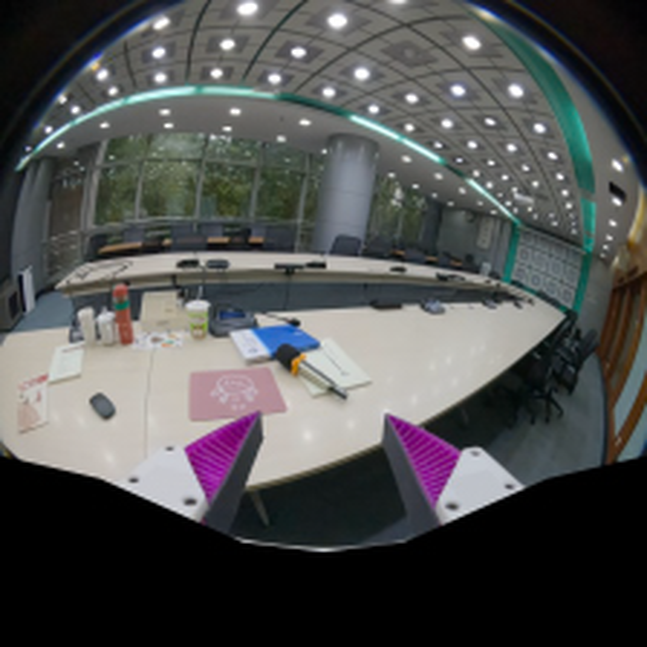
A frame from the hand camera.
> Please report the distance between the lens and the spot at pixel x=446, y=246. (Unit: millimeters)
9286 millimeters
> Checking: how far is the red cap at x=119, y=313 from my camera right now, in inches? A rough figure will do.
27 inches
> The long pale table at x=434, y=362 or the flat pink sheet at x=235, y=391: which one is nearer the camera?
The flat pink sheet
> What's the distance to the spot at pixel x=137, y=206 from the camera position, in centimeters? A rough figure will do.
371 centimeters
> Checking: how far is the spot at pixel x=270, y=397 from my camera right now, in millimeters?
670 millimeters
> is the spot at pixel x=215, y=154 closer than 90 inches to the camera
No
